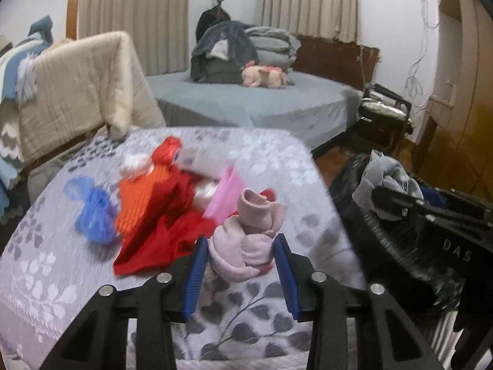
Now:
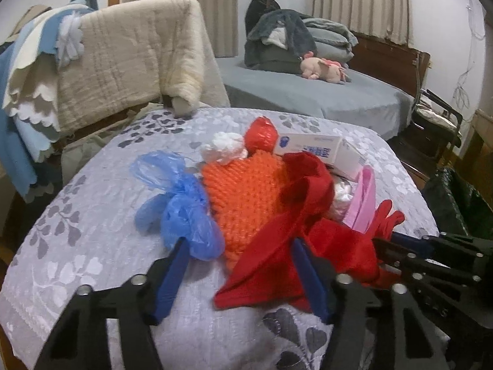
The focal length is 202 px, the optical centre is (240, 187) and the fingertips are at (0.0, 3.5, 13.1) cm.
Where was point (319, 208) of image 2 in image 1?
[172, 204]
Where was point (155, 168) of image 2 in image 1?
[77, 187]
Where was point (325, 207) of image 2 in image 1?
[179, 204]
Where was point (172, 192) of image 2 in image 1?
[85, 202]
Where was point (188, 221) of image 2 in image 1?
[92, 217]
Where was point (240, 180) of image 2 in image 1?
[140, 190]
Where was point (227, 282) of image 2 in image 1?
[117, 258]
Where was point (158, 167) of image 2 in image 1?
[78, 187]
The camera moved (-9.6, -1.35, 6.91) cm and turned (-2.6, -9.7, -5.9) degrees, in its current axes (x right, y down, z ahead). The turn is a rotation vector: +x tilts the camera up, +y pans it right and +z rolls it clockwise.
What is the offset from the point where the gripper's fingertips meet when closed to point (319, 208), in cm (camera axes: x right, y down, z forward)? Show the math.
Same point in image 1: (172, 204)
Lens distortion: too large to triangulate
Depth ≈ 14.4 cm
Right of the camera ≈ 6.0 cm
Down from the camera ≈ 1.6 cm
Offset = (right, down, depth) - fingertips = (6.0, 1.6, 14.4) - (0.0, 3.5, 13.1) = (6.0, -1.9, 1.3) cm
Between the fingers? no
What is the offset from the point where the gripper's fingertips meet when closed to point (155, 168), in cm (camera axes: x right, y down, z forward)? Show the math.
Same point in image 1: (77, 187)
Lens distortion: too large to triangulate
Depth ≈ 14.2 cm
Right of the camera ≈ -6.4 cm
Down from the camera ≈ -1.4 cm
Offset = (right, down, depth) - fingertips = (-6.4, -1.4, 14.2) - (0.0, 3.5, 13.1) = (-6.4, -4.9, 1.1) cm
Between the fingers? no
